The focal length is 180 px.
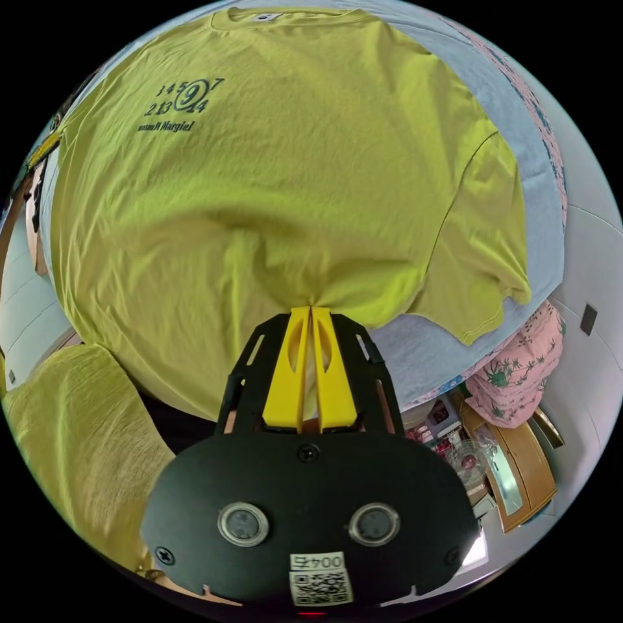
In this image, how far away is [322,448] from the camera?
0.05 meters

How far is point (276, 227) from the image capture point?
0.15 meters

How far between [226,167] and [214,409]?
35.9 cm

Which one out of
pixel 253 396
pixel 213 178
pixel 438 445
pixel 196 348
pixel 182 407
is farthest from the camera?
pixel 438 445

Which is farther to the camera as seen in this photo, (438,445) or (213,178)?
(438,445)

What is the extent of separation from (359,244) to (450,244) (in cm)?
11.0

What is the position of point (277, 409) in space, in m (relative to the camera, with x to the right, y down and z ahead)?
(-0.013, 0.034, 0.062)

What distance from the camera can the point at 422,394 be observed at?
0.30 meters

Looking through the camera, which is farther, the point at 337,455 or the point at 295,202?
the point at 295,202

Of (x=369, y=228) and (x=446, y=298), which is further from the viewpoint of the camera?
(x=446, y=298)

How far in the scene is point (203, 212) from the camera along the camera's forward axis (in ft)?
0.45

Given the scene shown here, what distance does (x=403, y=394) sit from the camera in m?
0.29

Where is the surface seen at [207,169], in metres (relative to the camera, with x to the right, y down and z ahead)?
(-0.097, -0.136, 0.118)

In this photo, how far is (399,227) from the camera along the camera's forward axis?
154mm

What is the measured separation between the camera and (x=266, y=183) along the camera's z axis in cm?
13.2

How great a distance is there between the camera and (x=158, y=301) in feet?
0.57

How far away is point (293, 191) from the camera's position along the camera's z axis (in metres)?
0.14

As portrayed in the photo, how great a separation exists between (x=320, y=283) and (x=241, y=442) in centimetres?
15.4

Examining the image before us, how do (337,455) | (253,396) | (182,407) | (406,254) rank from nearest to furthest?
(337,455), (253,396), (406,254), (182,407)

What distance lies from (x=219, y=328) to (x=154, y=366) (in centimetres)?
17.0

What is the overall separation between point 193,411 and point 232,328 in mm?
251

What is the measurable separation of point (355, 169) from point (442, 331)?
244mm

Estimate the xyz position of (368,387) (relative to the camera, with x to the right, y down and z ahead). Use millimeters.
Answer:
(23, 29, 69)
